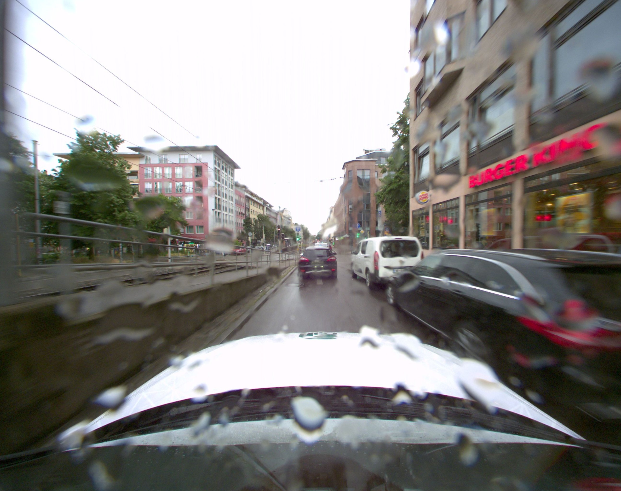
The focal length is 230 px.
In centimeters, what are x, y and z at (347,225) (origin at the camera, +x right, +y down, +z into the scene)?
(658, -376, 4669)

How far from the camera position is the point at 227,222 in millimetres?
53331

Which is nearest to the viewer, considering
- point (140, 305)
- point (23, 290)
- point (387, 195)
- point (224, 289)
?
point (23, 290)

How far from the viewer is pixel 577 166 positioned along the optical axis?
4.94 meters

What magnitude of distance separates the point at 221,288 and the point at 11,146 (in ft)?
11.9

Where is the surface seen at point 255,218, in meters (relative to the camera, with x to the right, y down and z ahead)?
(-19.95, -8.66, 78.90)

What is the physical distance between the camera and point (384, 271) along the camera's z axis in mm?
7498

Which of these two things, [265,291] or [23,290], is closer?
[23,290]

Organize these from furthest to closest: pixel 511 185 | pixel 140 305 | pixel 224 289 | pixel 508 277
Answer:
pixel 511 185, pixel 224 289, pixel 140 305, pixel 508 277

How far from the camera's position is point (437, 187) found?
424 inches

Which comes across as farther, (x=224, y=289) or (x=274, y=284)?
(x=274, y=284)

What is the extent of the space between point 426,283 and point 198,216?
4989 cm

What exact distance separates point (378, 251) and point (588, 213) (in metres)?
4.65

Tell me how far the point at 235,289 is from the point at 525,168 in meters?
8.06

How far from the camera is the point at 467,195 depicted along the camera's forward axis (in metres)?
8.63

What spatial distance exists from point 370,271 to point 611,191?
18.5 ft

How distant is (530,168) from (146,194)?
2211 inches

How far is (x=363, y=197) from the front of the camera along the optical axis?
45.4m

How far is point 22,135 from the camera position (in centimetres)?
161

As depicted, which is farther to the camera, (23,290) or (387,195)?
(387,195)

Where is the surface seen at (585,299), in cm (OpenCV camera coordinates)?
(207, 42, 178)

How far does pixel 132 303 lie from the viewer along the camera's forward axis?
277cm

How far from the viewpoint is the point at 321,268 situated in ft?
33.1
